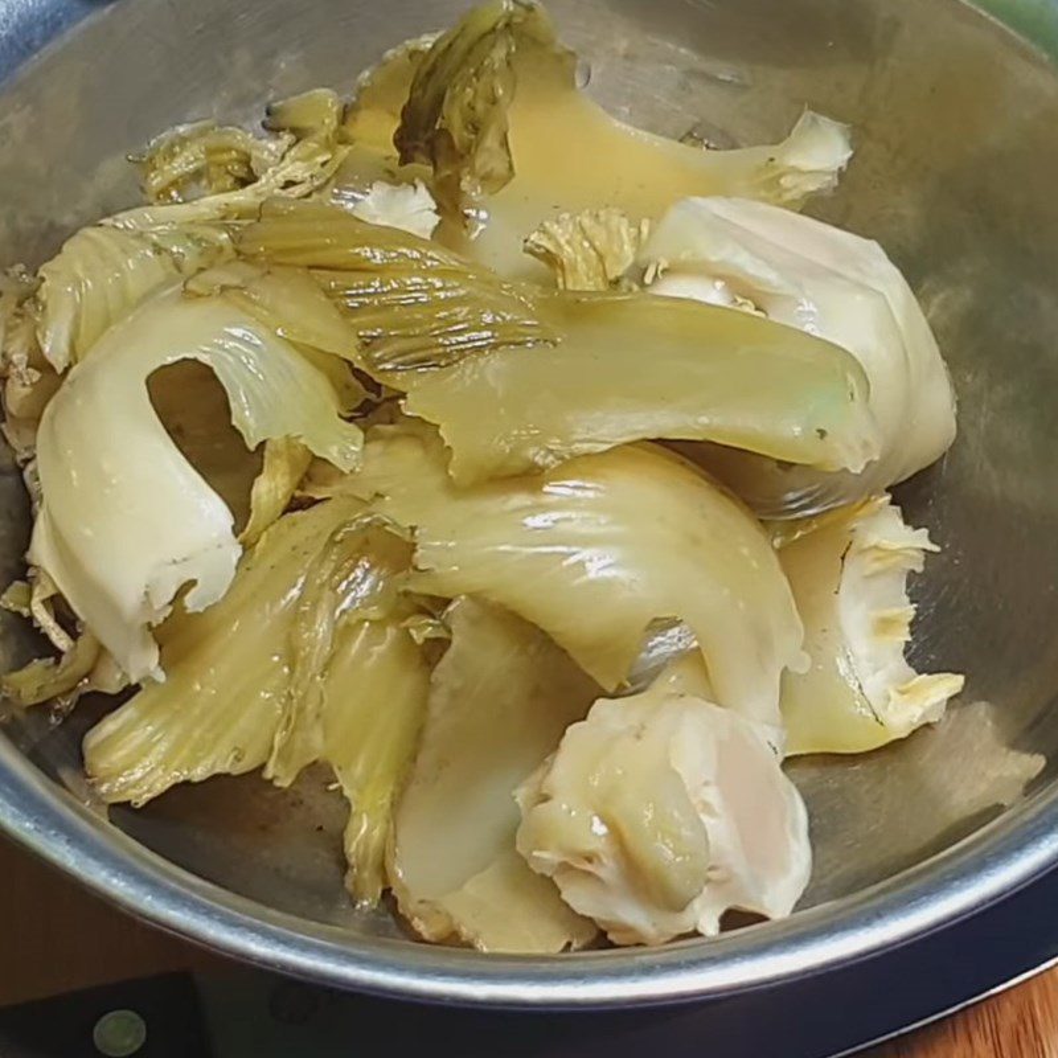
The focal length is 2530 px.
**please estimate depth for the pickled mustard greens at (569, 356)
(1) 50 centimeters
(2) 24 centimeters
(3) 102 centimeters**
1

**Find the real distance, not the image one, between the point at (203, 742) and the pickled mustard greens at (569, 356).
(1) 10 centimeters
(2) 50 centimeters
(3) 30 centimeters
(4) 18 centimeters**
1

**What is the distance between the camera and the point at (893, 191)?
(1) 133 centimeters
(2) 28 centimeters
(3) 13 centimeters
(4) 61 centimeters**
4

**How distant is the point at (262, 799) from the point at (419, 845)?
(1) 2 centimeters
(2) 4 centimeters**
2

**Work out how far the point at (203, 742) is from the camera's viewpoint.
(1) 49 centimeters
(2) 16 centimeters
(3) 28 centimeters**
1

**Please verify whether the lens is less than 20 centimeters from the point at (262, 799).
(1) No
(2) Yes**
1

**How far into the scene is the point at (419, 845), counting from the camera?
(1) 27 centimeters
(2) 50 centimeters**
2

